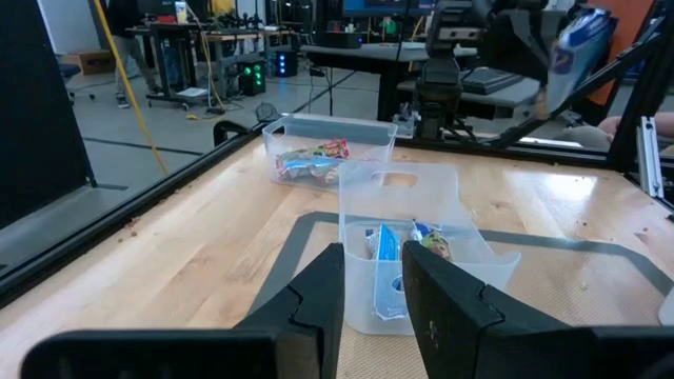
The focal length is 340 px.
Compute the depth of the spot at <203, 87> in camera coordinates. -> It's 4.599 m away.
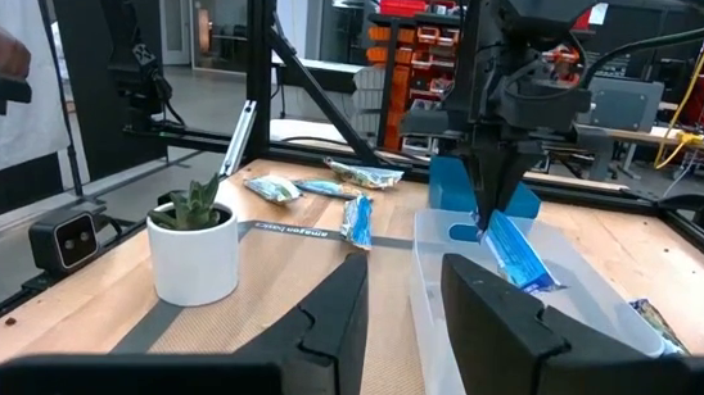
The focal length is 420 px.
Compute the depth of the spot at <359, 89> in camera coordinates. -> It's 2.823 m away.
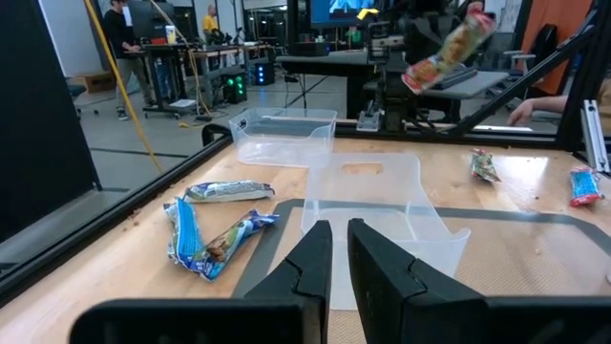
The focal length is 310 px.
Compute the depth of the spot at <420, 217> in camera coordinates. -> It's 0.379 m away.
